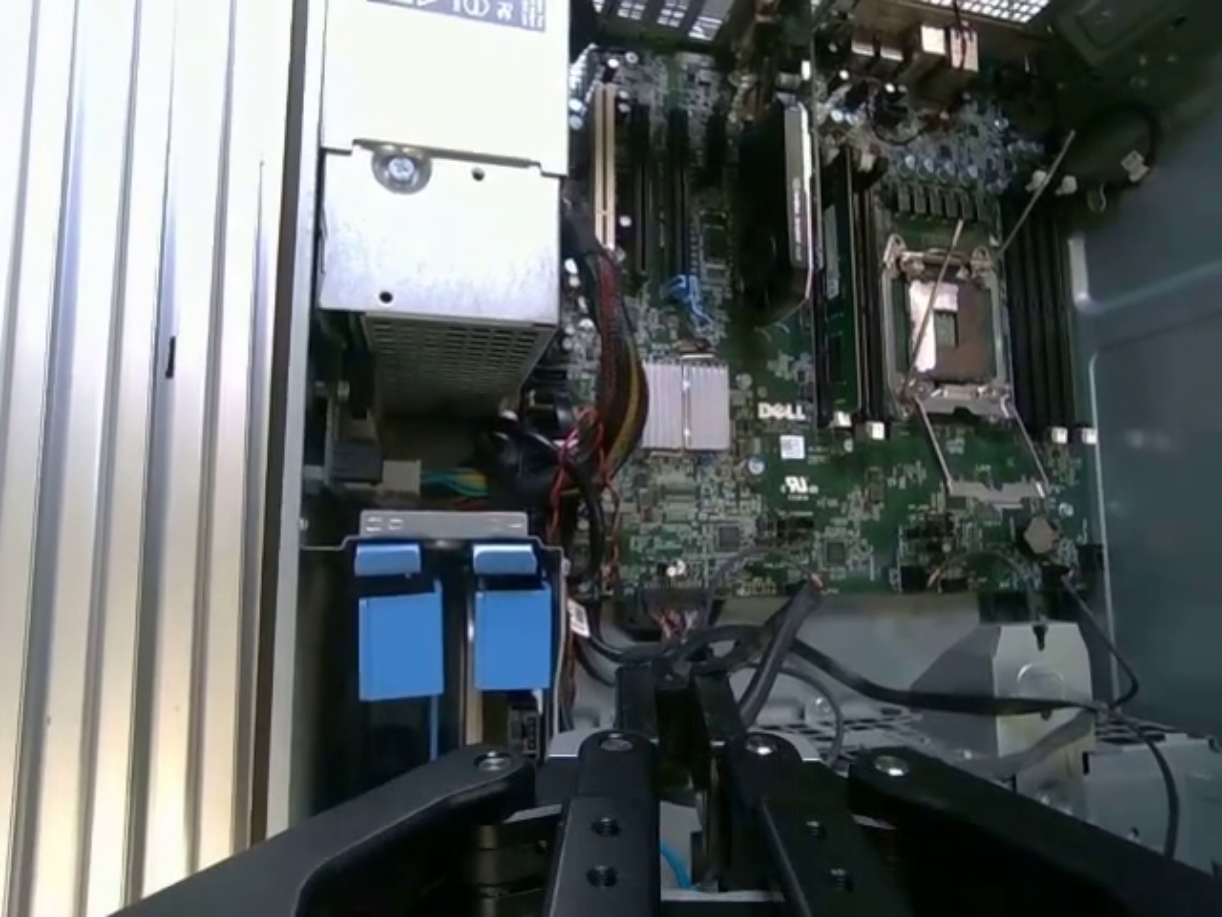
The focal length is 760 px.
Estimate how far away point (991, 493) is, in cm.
36.8
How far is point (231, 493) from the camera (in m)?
0.338
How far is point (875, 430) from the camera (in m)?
0.375
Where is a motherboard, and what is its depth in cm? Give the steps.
Position in the image: (825, 482)
Edge pixels: (832, 78), (854, 590)
Size in the image = √((854 − 832)² + (590 − 78)²) = 512 px
True size ≈ 27.2 cm
Distance = focal length × true size ÷ size in the image = 760 × 27.2 ÷ 512 = 40.4 cm
